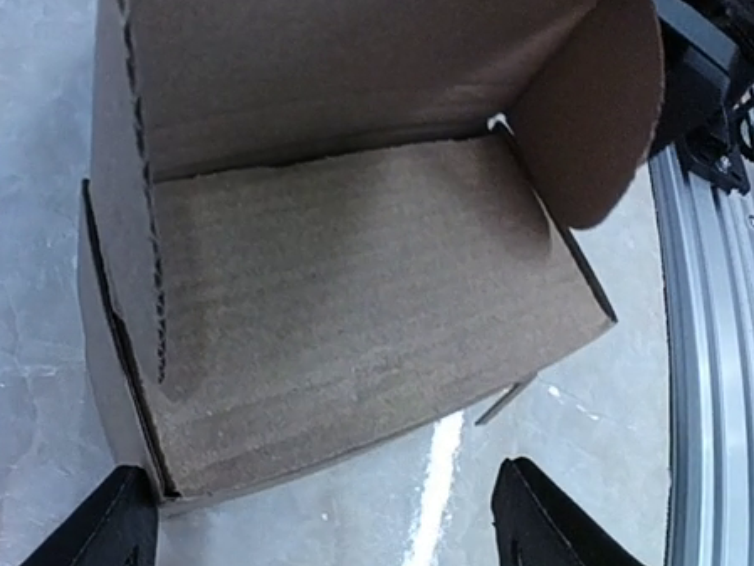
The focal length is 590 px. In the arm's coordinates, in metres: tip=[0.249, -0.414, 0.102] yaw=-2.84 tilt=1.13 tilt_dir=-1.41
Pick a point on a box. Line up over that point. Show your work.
Box: at (348, 283)
Where the gripper would land: (242, 536)
Error right in the picture ~ 0.004 m
Error up in the picture ~ 0.040 m
Picture right, in the arm's axes = (cos(yaw), sin(yaw)) = (cos(-2.84), sin(-2.84)) = (-0.955, -0.297)
Picture up, in the arm's axes = (-sin(yaw), cos(yaw)) = (0.297, -0.955)
Move = error right * picture right + error up * picture up = 0.004 * (-0.955, -0.297) + 0.040 * (0.297, -0.955) = (0.008, -0.039) m
Goal = tip + move = (0.249, -0.414) + (0.008, -0.039) = (0.257, -0.453) m
Distance to move = sqrt(0.008**2 + (-0.039)**2) = 0.040 m
Lined up already (within 0.02 m)? 0.040 >= 0.02, so no
